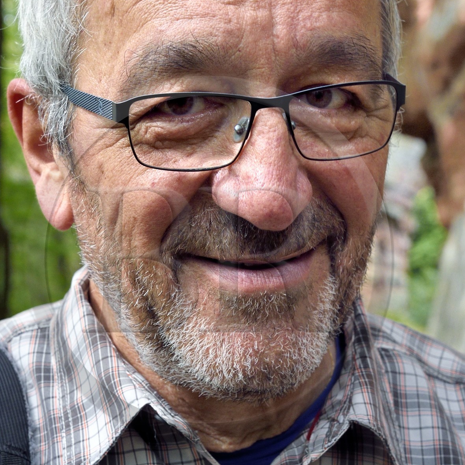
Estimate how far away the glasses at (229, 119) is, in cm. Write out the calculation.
Edges: (70, 102), (406, 91)
Physical span ≈ 16.0 cm
Span in the image = √((406 - 70)² + (102 - 91)²) = 336 px
Focal length ≈ 1320 px
Depth = focal length · physical span / span in the image = 1320 · 16.0 / 336 = 62.9 cm
